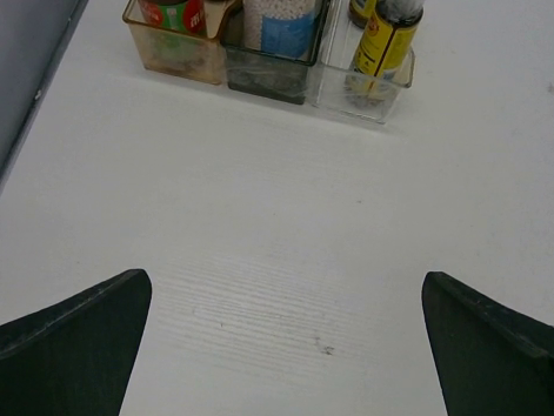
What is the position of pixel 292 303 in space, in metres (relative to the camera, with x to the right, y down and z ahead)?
(0.012, 0.076, 0.363)

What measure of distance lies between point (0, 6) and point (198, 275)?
0.294 metres

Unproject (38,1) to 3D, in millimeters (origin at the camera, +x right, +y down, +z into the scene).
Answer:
(-230, -199, 462)

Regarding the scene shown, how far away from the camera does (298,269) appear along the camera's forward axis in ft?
1.226

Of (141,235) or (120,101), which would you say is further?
(120,101)

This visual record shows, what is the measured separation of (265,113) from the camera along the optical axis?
0.427m

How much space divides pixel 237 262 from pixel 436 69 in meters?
0.278

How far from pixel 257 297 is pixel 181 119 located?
0.576ft

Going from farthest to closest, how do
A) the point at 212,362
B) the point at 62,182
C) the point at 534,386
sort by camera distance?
the point at 62,182 → the point at 212,362 → the point at 534,386

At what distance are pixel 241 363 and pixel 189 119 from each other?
218 millimetres

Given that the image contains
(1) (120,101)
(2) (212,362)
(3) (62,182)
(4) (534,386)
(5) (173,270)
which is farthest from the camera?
(1) (120,101)

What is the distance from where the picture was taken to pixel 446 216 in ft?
1.303

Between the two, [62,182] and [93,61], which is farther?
[93,61]

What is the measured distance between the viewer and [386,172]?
411 mm

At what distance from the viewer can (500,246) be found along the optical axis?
0.389 m

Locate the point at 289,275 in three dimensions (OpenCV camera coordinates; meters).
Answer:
(0.011, 0.055, 0.372)

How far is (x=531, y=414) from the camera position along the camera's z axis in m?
0.075

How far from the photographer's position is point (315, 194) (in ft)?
1.310

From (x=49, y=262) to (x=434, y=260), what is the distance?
312mm

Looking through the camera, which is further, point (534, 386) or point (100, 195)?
point (100, 195)

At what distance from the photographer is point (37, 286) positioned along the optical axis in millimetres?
360

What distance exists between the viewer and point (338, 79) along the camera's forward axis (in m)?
0.381

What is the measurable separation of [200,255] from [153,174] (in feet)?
0.274
